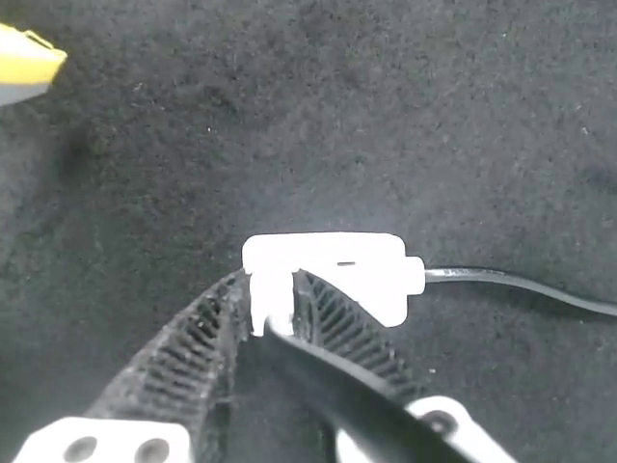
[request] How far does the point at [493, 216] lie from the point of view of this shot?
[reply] 148 millimetres
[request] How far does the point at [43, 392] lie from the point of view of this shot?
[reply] 140 millimetres
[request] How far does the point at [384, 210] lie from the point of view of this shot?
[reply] 145 millimetres
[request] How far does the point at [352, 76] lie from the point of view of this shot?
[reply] 141 millimetres
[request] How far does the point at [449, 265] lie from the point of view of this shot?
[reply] 147 millimetres
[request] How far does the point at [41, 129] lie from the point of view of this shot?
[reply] 135 millimetres
